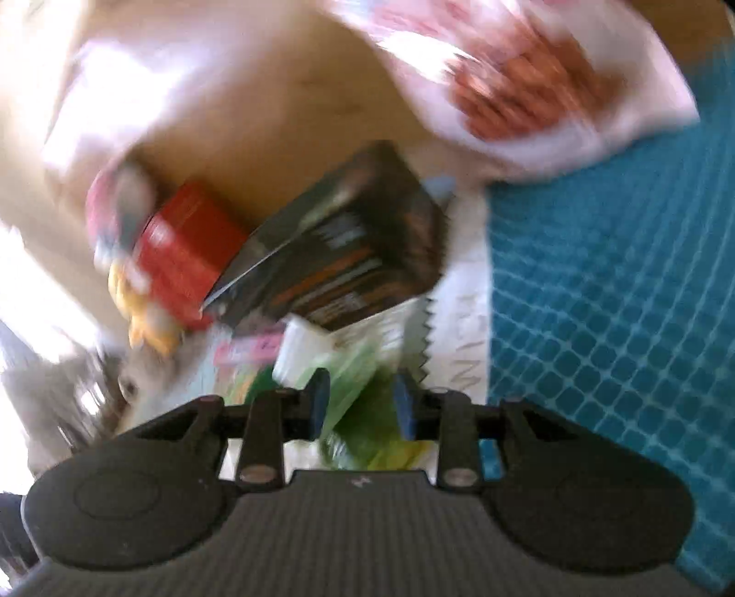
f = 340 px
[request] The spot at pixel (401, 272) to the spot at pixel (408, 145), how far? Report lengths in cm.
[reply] 21.6 cm
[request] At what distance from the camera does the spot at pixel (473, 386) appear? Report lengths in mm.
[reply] 152 mm
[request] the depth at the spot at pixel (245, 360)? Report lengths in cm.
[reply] 30.2 cm
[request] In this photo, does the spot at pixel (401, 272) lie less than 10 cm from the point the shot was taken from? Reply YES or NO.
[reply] NO
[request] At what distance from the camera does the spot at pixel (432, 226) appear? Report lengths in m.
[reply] 0.257 m
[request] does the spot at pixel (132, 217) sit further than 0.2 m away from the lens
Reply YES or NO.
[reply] YES
